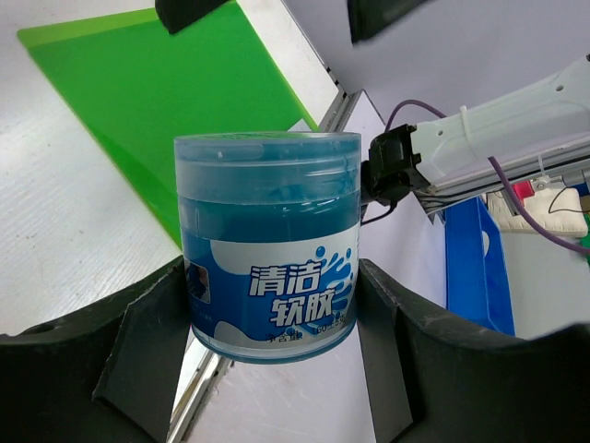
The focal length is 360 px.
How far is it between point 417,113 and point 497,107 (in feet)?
1.196

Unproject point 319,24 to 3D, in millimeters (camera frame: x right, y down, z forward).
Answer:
(59, -375, 671)

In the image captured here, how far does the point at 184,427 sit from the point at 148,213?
189 millimetres

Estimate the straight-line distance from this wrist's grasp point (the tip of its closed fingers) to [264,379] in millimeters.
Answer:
269

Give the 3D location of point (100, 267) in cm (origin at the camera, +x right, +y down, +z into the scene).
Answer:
(-15.0, 3.3, 28.7)

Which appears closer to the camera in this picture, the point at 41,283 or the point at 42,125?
the point at 41,283

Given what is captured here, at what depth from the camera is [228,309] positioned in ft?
0.359

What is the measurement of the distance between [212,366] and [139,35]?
34.1 centimetres

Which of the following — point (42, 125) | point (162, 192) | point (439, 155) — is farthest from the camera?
point (439, 155)

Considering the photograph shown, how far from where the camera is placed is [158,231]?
0.332 metres

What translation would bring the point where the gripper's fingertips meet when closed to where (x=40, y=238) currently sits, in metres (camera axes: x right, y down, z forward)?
(-0.175, -0.007, 0.111)

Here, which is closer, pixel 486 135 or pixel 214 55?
pixel 486 135

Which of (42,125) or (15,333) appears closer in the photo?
(15,333)

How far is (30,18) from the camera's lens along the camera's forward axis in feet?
0.965

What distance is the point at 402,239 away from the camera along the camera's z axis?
0.724 m

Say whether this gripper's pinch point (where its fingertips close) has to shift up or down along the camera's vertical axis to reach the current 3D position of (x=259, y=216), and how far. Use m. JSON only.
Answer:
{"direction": "up", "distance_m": 0.019}

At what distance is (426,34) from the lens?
0.633 metres

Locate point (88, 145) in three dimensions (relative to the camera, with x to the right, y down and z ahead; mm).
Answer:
(-168, -67, 303)

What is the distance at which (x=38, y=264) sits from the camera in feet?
0.840

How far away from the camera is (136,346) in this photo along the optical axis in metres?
0.091

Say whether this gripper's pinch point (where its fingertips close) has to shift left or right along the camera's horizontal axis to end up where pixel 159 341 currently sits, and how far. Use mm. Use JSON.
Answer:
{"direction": "left", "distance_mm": 32}

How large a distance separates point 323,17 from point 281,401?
0.637 metres

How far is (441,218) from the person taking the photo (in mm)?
920

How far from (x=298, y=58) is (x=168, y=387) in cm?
58.3

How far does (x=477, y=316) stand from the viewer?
0.734 m

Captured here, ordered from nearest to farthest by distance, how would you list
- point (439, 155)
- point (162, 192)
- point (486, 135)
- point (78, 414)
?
point (78, 414)
point (162, 192)
point (486, 135)
point (439, 155)

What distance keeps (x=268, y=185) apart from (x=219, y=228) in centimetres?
1.9
